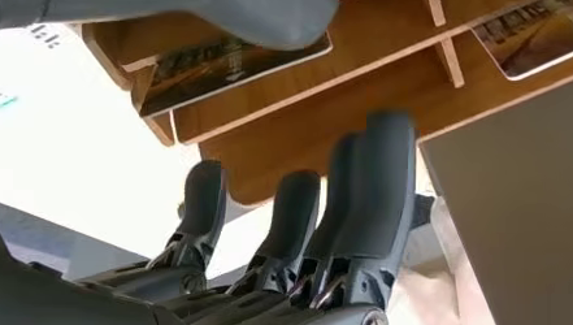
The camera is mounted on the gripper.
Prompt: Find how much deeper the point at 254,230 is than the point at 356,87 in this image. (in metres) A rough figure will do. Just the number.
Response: 0.38

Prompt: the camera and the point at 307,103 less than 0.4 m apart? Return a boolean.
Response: true

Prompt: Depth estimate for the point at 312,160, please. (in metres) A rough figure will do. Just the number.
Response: 0.22

